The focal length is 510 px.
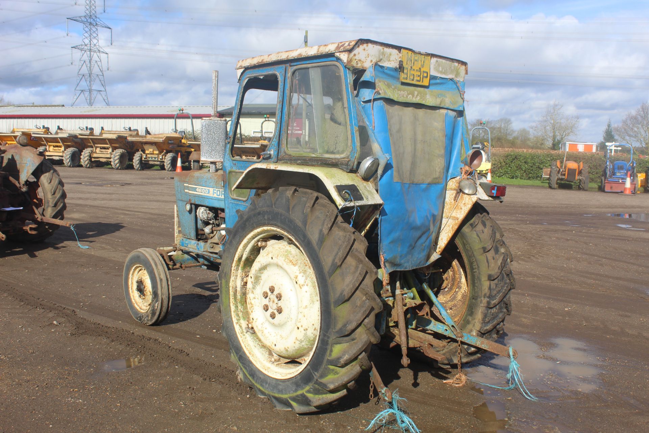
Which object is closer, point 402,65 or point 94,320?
point 402,65

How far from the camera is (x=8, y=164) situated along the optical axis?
28.3 feet

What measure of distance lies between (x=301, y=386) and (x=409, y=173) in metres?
1.59

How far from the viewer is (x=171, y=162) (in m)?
27.1

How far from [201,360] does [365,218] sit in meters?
2.14

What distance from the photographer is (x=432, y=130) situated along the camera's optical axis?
3.78 meters

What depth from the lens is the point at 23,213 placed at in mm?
8367

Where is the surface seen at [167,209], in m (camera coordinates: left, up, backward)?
(4.24, 0.20, -13.70)

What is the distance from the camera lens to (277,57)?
3.98 metres

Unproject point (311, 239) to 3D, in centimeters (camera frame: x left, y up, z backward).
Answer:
(8, -14, -306)

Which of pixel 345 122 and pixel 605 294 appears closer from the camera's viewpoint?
pixel 345 122

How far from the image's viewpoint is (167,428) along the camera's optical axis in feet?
10.8

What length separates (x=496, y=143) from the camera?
41.1 meters

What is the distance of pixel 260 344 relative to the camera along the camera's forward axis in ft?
12.3

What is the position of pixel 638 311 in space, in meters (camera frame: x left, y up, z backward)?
(-3.78, -1.14, -6.12)

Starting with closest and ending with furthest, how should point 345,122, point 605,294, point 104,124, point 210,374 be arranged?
1. point 345,122
2. point 210,374
3. point 605,294
4. point 104,124

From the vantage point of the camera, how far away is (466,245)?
394cm

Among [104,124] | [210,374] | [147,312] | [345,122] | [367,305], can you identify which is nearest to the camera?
[367,305]

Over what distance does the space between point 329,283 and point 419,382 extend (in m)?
1.67

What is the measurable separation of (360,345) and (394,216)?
922 millimetres

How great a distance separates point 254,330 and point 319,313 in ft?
2.70

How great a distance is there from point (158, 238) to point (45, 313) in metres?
4.15

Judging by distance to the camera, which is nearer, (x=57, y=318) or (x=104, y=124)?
(x=57, y=318)
